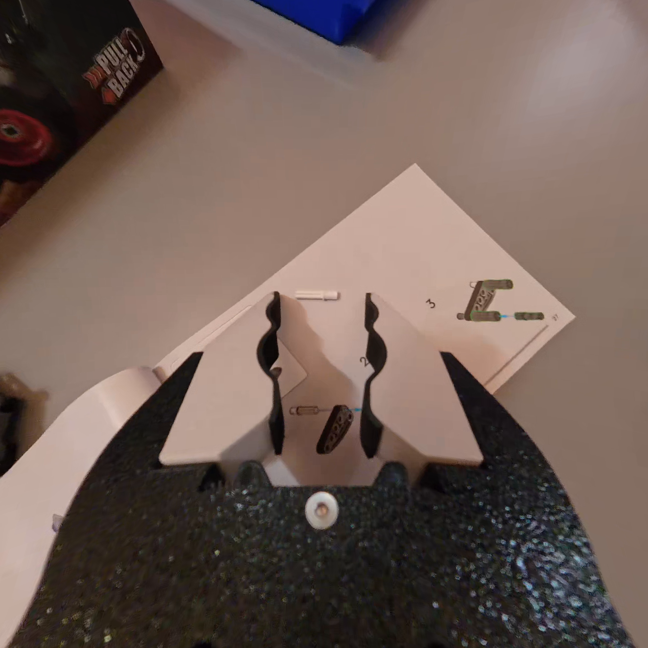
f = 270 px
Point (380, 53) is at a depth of 7.3 inches.
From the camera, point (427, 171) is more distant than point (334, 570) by 4.9 inches.
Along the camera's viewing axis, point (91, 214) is 6.5 inches out.
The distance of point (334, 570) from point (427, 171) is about 7.6 inches.
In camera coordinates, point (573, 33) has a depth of 7.3 inches.
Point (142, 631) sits 1.5 inches from the camera.
